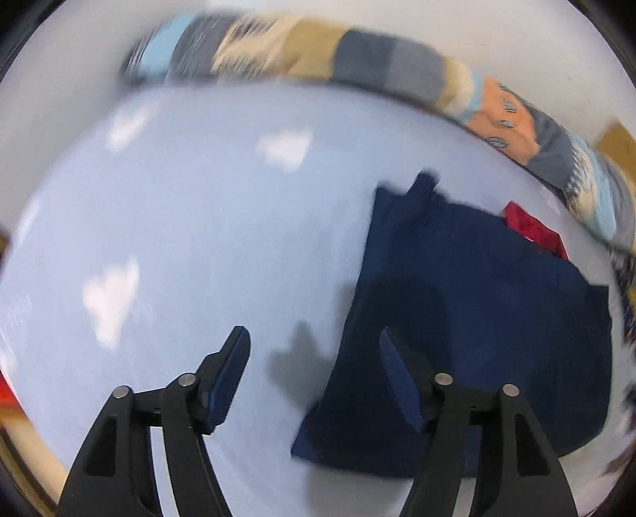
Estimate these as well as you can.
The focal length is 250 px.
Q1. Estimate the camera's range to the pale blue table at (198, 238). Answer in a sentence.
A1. Relative to the camera, the pale blue table at (198, 238) sits at a depth of 0.224 m.

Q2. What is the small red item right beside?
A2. The dark navy cloth

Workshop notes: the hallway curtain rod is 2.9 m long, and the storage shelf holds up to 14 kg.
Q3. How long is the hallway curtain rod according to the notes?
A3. The hallway curtain rod is 2.9 m long.

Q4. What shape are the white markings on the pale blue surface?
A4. Heart-shaped

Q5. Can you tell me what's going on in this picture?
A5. Two black gripper jaws reach over a pale blue surface with white hearts, where a crumpled navy cloth lies near a bit of red fabric and a patchwork-patterned padded border.

